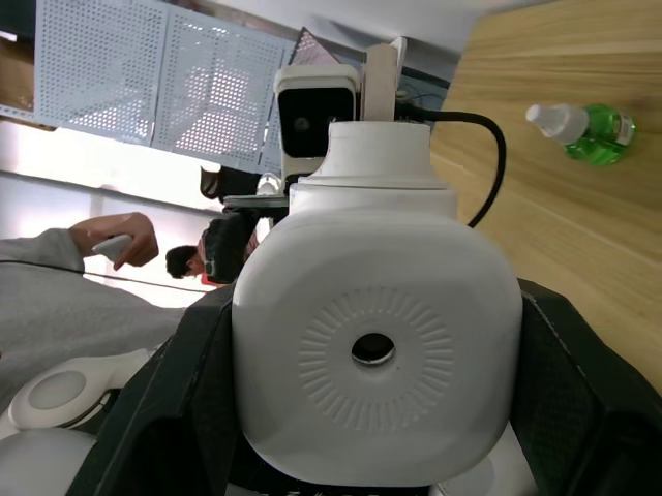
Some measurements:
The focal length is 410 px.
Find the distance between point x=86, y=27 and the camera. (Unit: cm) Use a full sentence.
The distance from the camera to point x=86, y=27 is 114.6 cm.
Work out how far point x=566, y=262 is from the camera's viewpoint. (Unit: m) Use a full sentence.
Point x=566, y=262 lies at roughly 0.331 m from the camera.
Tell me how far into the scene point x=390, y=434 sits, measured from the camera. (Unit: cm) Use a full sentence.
Point x=390, y=434 is at a depth of 8.0 cm.
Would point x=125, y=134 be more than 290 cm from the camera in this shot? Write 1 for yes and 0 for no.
0
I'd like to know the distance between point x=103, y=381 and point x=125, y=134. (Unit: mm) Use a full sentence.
The 3D distance between point x=103, y=381 and point x=125, y=134 comes to 1155 mm.
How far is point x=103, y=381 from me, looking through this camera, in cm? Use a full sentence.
The range from the camera to point x=103, y=381 is 34.2 cm.
